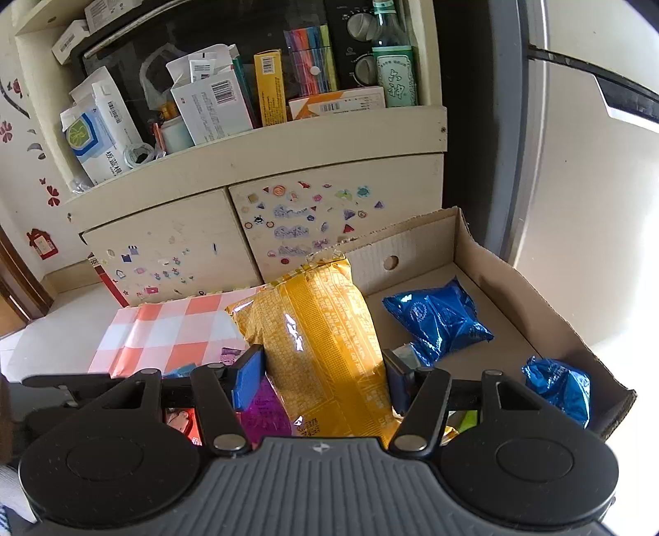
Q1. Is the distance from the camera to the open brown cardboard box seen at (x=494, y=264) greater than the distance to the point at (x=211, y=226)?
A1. No

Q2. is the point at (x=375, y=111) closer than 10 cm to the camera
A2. No

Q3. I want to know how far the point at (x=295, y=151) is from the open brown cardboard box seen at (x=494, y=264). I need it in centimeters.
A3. 25.1 cm

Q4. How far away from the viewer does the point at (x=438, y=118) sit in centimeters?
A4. 29.3 cm

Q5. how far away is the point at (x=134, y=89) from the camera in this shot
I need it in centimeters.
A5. 31.3 cm

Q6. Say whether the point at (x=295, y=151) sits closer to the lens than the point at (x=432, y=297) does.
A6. No

